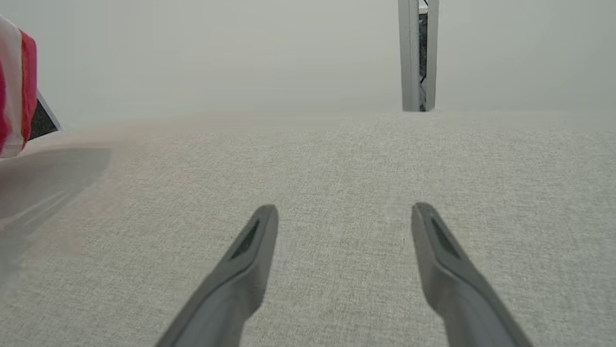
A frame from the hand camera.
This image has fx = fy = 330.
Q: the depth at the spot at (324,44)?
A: 64.8 cm
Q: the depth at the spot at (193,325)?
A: 6.7 cm
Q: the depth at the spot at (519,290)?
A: 15.9 cm
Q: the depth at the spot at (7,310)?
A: 22.4 cm
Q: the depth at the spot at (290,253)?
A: 20.9 cm
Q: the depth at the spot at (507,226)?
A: 19.4 cm
